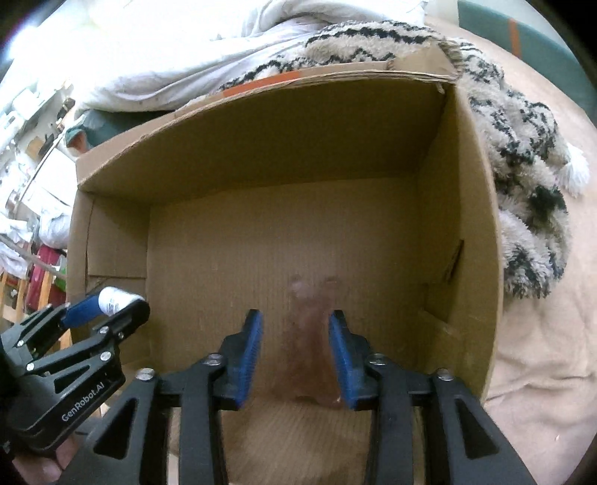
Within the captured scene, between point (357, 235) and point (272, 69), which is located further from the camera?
point (272, 69)

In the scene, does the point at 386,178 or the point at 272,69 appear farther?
the point at 272,69

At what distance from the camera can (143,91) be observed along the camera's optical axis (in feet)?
0.939

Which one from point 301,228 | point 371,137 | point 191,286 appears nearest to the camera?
point 371,137

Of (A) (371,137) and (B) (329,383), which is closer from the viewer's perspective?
(A) (371,137)

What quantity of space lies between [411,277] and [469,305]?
79 mm

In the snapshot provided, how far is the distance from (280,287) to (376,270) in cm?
7.3

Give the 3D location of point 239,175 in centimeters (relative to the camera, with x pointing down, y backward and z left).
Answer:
(-6.3, -16.1, 4.3)

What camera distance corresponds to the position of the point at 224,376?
7.2cm

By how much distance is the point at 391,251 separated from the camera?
153mm

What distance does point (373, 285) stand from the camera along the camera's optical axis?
15.4 centimetres

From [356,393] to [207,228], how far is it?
18.7 centimetres

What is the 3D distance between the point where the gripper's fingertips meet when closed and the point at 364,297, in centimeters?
5.4

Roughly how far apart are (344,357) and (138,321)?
0.142 m

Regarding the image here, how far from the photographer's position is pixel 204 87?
0.340 meters

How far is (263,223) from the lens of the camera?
18.4 cm

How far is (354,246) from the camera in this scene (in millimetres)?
161

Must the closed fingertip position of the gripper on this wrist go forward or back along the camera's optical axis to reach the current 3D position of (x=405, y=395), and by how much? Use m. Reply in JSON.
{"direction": "back", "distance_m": 0.073}

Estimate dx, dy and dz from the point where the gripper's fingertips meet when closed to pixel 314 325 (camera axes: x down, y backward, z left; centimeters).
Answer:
(1.2, -3.3, -1.2)

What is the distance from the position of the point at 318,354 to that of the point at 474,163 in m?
0.152

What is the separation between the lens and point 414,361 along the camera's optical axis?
137mm

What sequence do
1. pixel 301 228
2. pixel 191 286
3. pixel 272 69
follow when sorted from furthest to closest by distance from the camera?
pixel 272 69 → pixel 191 286 → pixel 301 228

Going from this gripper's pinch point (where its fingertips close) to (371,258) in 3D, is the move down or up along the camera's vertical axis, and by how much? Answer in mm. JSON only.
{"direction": "up", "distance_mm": 37}

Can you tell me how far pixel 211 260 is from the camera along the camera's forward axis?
0.649ft

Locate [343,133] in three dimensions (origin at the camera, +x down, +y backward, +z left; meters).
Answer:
(-0.065, -0.105, -0.024)

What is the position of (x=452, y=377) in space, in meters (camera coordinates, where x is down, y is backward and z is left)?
(0.044, -0.062, -0.057)

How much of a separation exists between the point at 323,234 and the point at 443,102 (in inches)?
4.79
